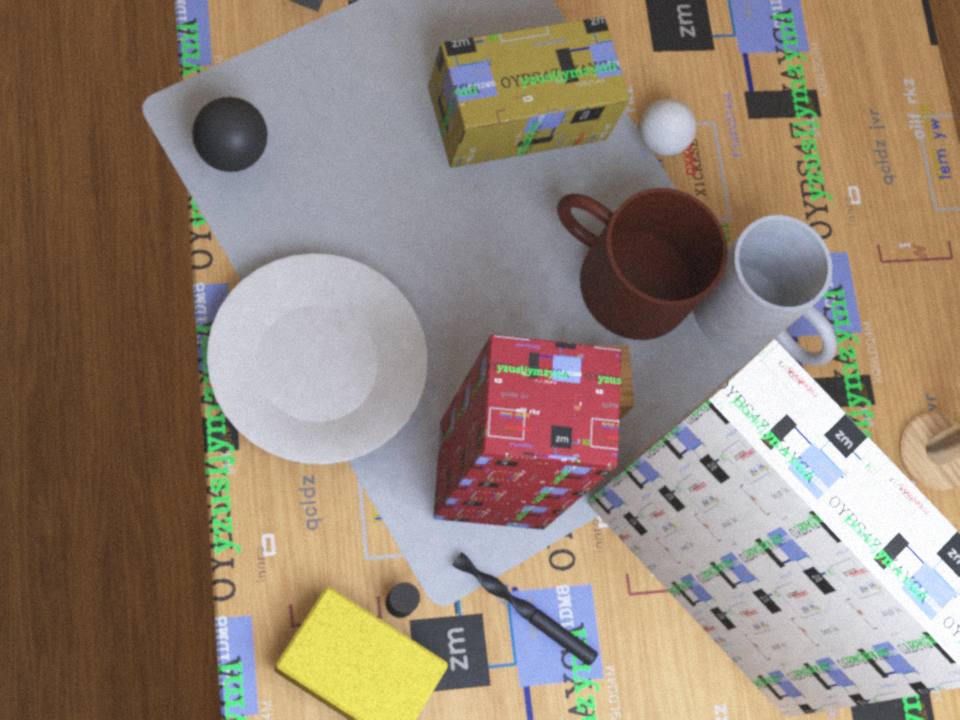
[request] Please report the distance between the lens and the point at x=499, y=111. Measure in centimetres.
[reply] 105.5
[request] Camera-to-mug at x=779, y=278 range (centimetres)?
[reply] 111.2
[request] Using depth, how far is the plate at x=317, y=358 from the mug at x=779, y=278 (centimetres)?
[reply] 33.9
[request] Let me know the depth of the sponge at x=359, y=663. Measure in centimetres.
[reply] 96.9
